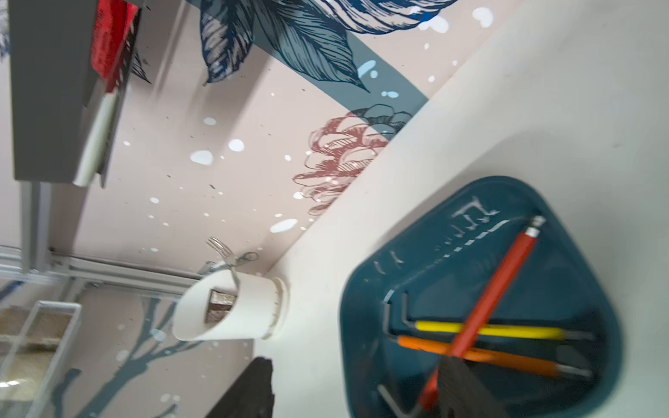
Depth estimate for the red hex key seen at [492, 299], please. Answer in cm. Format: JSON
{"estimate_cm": 24.4}

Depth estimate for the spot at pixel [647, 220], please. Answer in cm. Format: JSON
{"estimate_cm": 19.2}

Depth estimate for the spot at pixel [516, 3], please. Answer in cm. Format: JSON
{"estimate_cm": 35.0}

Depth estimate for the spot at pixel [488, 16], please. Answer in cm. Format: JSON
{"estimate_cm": 36.5}

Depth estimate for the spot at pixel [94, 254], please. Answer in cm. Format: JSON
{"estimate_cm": 60.7}

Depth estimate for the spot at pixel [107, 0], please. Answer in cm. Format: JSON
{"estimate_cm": 18.7}

